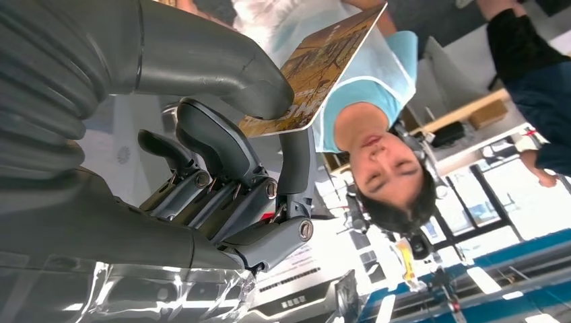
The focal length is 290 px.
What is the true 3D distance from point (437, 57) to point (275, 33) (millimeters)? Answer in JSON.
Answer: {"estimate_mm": 2146}
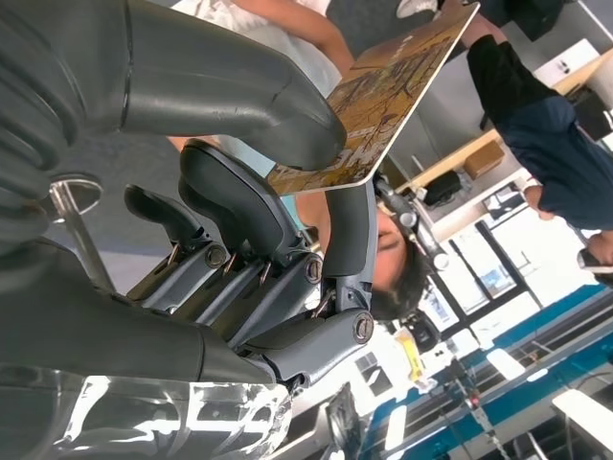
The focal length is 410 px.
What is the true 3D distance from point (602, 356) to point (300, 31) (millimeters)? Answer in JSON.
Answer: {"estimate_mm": 4167}
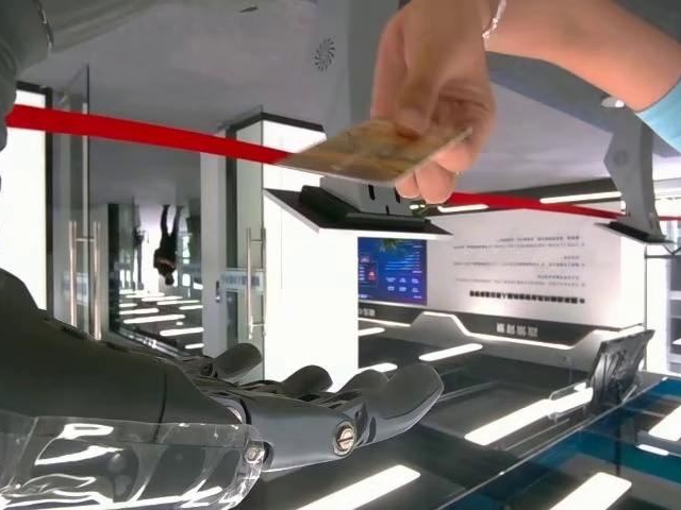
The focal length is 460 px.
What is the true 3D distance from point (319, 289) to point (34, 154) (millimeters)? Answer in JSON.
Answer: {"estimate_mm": 2177}
